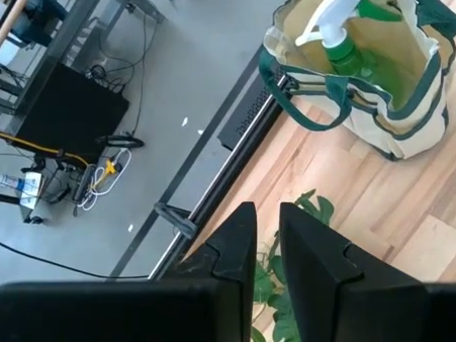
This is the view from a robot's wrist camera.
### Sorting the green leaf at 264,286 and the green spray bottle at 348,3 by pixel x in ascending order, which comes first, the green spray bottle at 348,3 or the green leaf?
the green leaf

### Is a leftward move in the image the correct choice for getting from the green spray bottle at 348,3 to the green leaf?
yes

